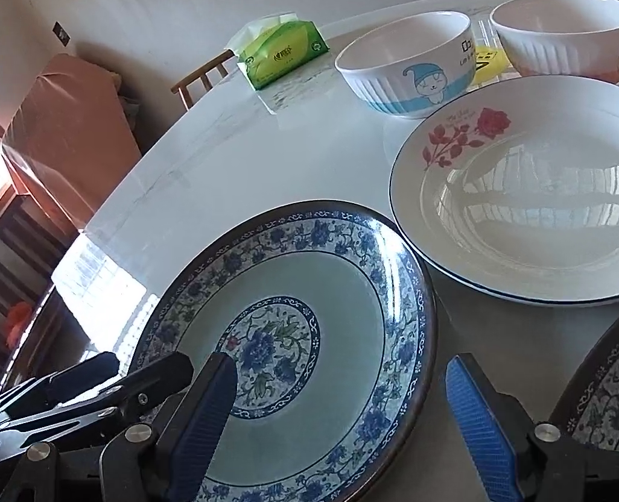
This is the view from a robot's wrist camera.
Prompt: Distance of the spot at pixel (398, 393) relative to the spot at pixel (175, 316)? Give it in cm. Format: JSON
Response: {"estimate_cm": 16}

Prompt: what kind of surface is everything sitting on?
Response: it's a shiny, pale tabletop with a curved edge.

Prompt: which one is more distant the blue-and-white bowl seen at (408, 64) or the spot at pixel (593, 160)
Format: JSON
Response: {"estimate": "blue-and-white bowl seen at (408, 64)"}

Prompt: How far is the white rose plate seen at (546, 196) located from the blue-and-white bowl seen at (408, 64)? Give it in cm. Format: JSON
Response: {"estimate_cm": 12}

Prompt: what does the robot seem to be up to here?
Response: it looks like it's reaching in to pick up or move some dishware.

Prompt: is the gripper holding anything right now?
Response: nothing, its jaws look open and empty

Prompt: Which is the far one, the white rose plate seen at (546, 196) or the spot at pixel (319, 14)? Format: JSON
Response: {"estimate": "spot at pixel (319, 14)"}

